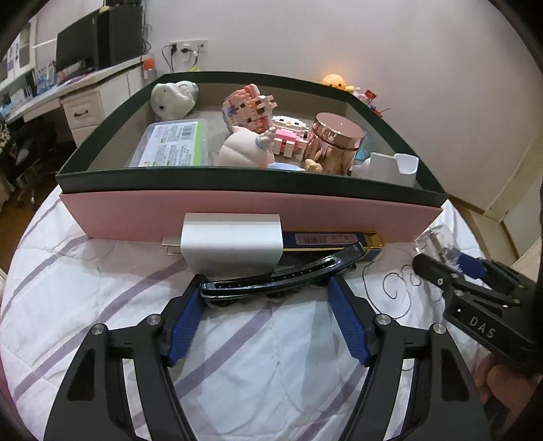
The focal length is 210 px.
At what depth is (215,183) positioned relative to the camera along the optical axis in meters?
0.094

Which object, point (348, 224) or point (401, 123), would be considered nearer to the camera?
point (348, 224)

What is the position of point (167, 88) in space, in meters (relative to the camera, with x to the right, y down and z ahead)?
(-0.112, -0.153, 0.182)

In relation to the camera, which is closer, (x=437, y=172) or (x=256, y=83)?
(x=256, y=83)

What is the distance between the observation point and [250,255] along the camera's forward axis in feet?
0.328

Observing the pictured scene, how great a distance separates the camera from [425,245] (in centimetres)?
15.7

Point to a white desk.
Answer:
[85, 102]

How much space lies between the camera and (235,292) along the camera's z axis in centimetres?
10.1

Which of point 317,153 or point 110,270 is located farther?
point 317,153

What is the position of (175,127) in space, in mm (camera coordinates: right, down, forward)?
(-77, -81, 152)

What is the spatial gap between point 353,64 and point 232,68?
0.718 metres

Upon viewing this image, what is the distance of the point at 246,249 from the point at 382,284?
0.103m

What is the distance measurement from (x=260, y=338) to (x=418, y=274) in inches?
5.35

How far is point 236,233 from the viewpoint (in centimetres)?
9.8

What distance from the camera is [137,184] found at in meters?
0.087

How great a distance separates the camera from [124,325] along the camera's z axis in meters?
0.086

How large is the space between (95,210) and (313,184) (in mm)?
126

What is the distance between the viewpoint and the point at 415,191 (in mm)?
110
